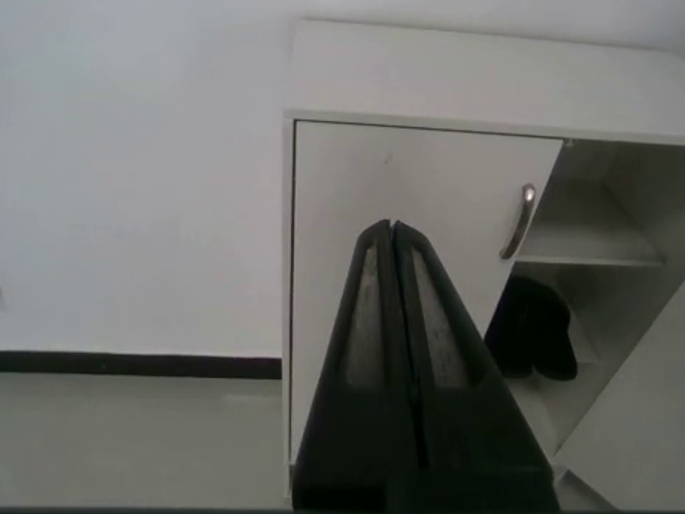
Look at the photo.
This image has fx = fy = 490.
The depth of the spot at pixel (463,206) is 20 inches.
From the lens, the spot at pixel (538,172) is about 19 inches away.
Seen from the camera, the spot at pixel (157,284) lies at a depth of 37 inches.
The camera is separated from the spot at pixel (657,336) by 26 inches.
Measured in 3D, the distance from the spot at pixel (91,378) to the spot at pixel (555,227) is 40 inches.
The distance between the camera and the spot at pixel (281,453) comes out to 40 inches.
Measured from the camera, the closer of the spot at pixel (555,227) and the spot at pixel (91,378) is the spot at pixel (555,227).
